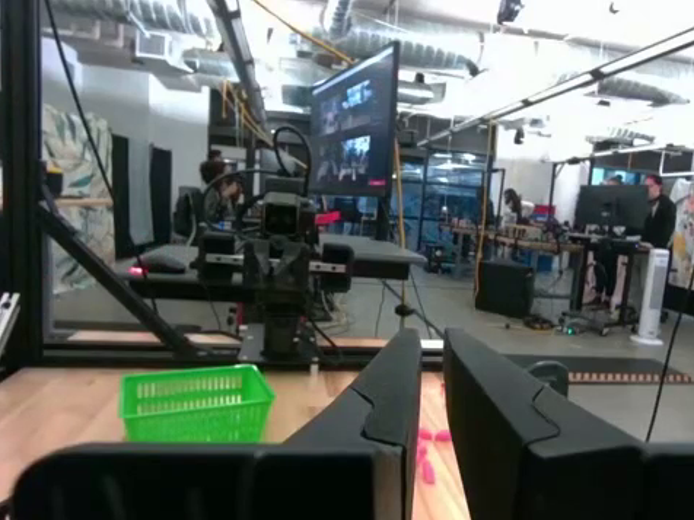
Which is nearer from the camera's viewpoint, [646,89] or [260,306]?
[260,306]

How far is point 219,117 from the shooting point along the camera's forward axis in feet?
16.599

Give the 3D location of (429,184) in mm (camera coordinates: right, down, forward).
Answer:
(946, -858, 5308)

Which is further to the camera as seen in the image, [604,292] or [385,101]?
[604,292]

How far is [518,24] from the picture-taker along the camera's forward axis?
3.875m

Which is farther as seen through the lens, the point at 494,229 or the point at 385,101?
the point at 494,229

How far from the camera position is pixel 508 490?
0.067 m

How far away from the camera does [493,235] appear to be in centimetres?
507.2

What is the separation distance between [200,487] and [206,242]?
0.580 metres

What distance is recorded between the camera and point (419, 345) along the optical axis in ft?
0.307

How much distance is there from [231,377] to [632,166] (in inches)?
213.08

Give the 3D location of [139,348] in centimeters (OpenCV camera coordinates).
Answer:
(-32.1, 13.9, 76.8)

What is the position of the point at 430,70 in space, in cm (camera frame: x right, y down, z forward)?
(84.0, -187.7, 462.9)

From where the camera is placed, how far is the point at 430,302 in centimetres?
495.9

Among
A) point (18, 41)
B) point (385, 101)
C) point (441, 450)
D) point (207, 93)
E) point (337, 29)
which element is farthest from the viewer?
point (207, 93)

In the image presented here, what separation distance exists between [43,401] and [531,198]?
5156 millimetres

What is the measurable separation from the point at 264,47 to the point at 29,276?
4.517 meters

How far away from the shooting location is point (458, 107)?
4870 millimetres

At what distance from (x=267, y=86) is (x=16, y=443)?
15.815 feet

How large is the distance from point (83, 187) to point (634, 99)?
5282 millimetres

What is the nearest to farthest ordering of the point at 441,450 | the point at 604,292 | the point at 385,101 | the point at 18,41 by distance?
1. the point at 441,450
2. the point at 18,41
3. the point at 385,101
4. the point at 604,292

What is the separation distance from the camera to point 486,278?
476.8 centimetres

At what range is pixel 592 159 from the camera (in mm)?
4761
